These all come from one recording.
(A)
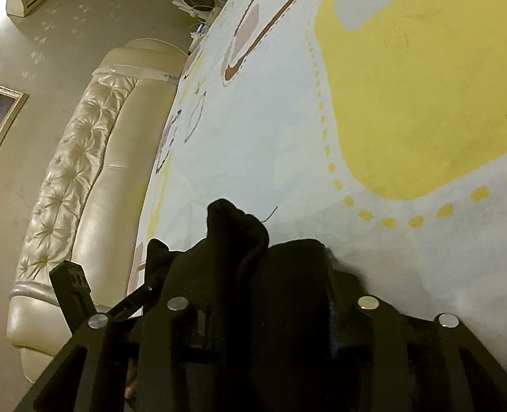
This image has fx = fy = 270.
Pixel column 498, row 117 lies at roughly 0.053m from the camera.
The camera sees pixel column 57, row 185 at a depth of 1.020m.
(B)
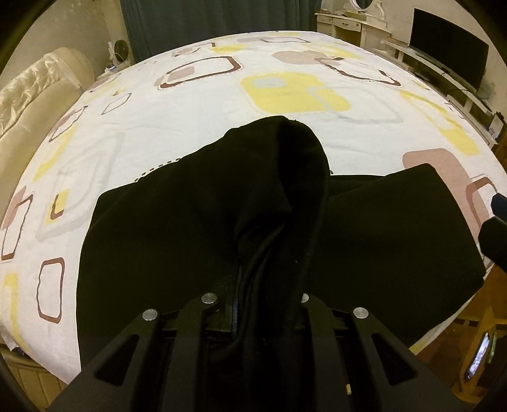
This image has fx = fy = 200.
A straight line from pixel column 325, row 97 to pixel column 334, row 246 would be 0.296m long.
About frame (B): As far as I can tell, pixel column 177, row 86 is 0.387m from the camera.
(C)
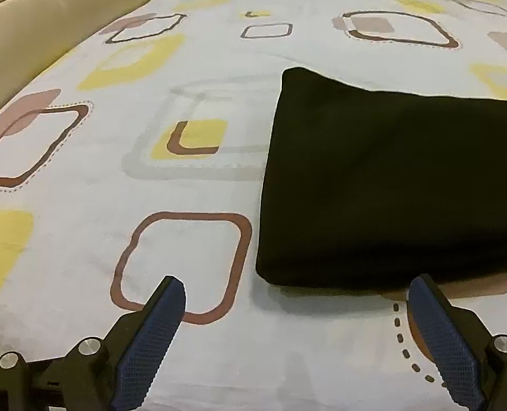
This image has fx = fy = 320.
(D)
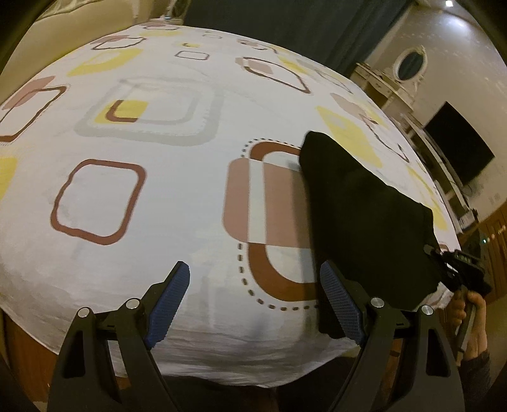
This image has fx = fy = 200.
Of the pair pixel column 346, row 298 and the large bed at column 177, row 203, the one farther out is the large bed at column 177, row 203.
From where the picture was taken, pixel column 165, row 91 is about 0.280m away.
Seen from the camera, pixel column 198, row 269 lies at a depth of 0.155m.
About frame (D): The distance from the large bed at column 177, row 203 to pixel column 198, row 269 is 0.069m.
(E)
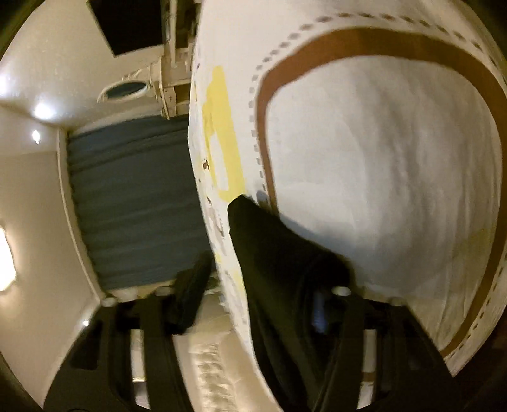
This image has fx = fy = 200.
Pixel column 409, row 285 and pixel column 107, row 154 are 3.534m apart.
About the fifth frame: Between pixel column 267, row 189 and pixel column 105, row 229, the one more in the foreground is pixel column 267, row 189.
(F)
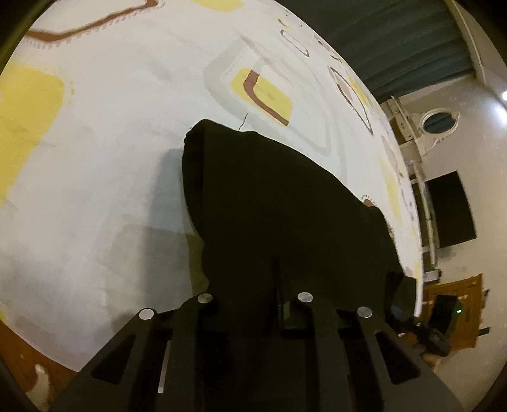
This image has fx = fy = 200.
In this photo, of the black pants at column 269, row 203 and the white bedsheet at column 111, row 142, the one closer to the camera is the white bedsheet.
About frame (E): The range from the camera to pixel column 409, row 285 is 0.061m.
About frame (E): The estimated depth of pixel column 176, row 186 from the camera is 2.831m.
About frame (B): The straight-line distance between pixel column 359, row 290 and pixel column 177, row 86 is 0.533m.
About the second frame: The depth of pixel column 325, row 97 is 0.295m.
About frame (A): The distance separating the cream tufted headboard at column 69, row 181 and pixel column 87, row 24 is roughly 1.557m.
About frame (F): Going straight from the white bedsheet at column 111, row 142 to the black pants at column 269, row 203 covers 0.114m.
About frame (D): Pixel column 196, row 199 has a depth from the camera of 0.191m.
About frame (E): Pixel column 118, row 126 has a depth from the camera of 2.460m.
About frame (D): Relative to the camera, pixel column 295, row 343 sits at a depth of 0.147m.
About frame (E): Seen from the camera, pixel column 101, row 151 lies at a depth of 2.425m.
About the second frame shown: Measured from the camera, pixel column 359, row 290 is 0.109m away.
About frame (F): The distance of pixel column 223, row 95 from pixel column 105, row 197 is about 0.138m.
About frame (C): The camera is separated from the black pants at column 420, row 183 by 0.203m.
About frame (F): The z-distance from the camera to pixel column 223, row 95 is 0.159m.
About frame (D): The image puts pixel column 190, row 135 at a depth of 0.237m.
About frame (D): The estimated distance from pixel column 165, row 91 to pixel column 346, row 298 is 0.392m.
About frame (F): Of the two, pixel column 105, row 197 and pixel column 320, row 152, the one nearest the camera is pixel column 105, row 197.
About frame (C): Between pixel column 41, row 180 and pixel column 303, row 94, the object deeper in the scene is pixel column 41, row 180.
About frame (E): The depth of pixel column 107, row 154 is 2.465m.
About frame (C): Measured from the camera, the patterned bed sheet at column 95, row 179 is 0.339m away.
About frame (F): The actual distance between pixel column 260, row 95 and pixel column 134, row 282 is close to 0.216m.
